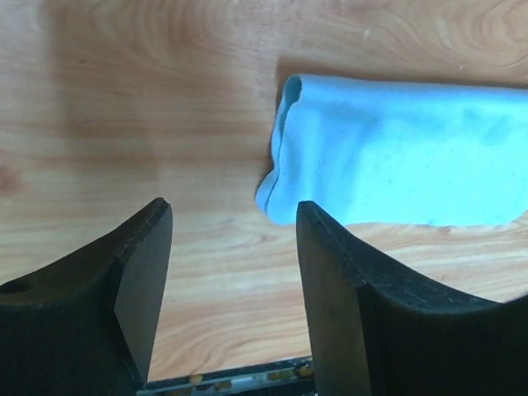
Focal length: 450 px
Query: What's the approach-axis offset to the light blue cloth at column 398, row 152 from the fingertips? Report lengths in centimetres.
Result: 3.0 cm
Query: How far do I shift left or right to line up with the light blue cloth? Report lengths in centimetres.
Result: right by 6.2 cm
